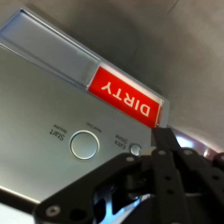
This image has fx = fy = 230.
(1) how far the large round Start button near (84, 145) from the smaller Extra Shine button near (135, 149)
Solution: 45 mm
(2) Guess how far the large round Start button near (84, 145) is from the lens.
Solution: 174 mm
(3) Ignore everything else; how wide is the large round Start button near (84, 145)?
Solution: 22 mm
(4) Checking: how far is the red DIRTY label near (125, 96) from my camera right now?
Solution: 224 mm
